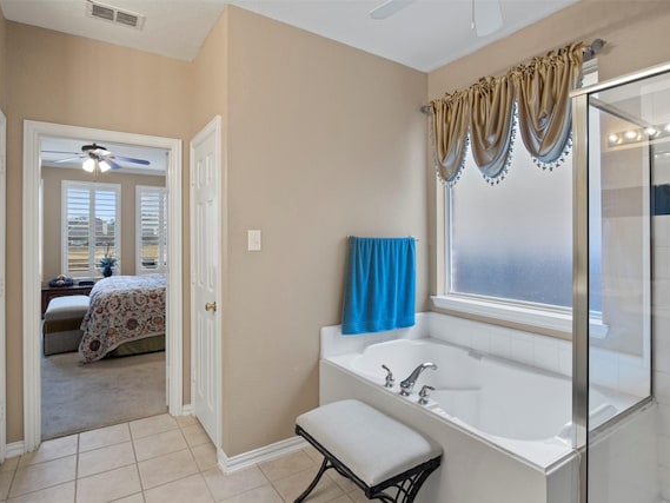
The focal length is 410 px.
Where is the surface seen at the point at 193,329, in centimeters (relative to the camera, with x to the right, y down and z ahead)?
(-102, 56, 294)

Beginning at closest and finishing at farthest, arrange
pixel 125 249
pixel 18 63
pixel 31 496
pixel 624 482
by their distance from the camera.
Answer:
pixel 624 482
pixel 31 496
pixel 18 63
pixel 125 249

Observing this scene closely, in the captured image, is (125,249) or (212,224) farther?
(125,249)

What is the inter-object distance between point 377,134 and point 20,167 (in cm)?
225

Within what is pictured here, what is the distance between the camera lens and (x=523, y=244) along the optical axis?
8.76ft

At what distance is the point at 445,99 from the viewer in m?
2.91

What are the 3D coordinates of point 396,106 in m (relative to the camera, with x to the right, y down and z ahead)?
(0.45, -1.06, 2.98)

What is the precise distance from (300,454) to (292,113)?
6.89 feet

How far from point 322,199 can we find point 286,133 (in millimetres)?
461

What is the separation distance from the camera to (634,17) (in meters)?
1.98

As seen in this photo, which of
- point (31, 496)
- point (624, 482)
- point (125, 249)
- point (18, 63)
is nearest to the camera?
point (624, 482)

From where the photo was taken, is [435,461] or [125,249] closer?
[435,461]

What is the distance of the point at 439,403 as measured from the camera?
258cm

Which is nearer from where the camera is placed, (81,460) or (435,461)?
(435,461)

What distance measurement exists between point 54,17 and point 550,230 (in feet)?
10.7

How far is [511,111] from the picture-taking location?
8.09 ft

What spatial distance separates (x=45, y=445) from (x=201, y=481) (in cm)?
115

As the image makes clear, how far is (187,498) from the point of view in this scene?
2051 millimetres

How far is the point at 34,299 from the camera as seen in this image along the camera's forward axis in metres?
2.51

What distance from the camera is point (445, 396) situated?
2581mm

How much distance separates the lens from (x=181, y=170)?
2976 millimetres

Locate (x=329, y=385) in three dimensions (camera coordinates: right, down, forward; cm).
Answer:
(-4, 84, 255)

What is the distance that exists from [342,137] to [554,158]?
4.20 feet
